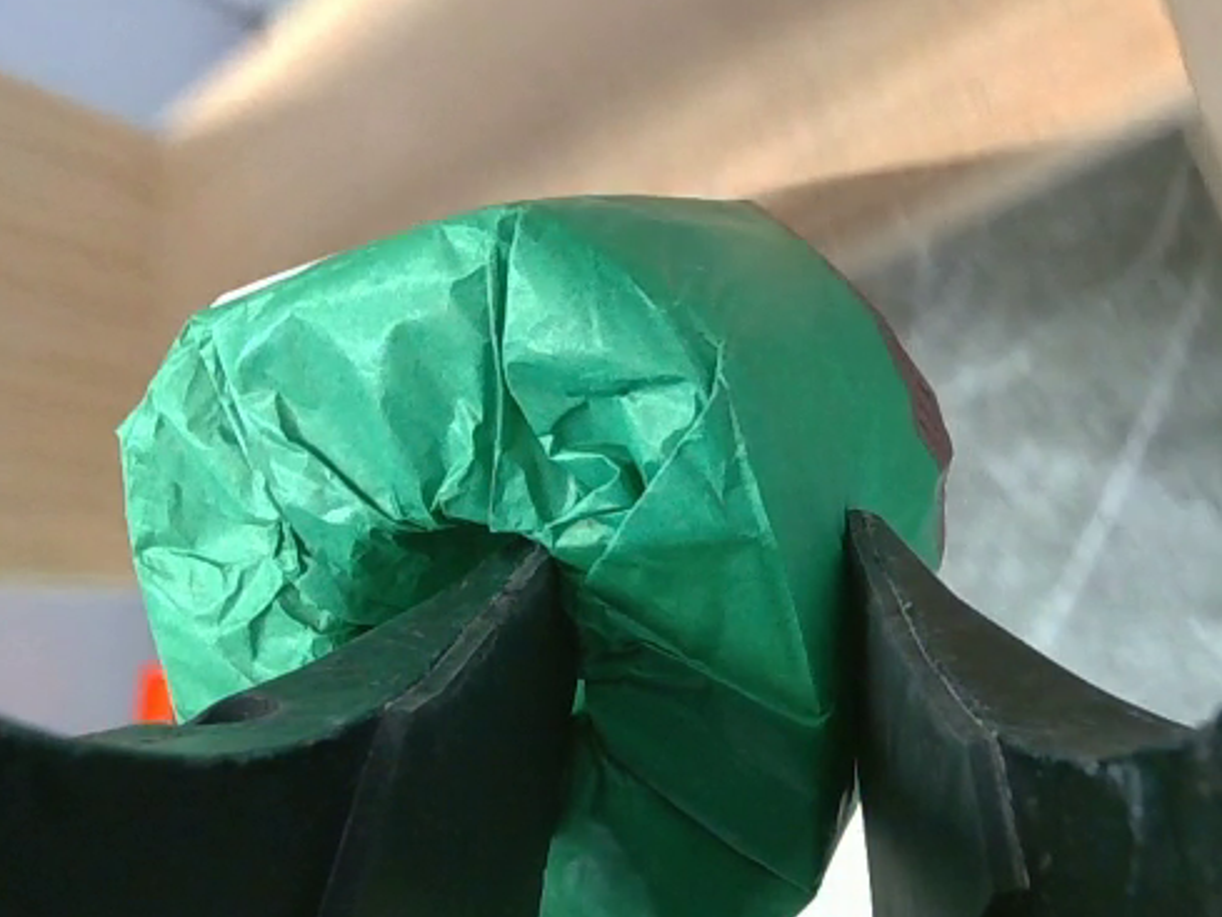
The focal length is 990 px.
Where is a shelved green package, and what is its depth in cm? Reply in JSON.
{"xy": [635, 383], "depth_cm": 11.5}
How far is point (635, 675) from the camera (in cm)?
11.9
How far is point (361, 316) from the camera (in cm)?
12.2
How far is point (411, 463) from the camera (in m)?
0.120
